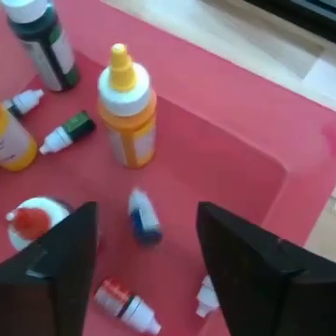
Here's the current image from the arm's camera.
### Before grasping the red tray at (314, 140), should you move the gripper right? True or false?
True.

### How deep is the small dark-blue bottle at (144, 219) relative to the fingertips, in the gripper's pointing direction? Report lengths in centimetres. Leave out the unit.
9.6

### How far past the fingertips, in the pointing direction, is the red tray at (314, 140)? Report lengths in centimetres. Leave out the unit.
10.5

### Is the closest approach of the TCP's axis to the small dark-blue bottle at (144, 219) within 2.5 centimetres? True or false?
False.

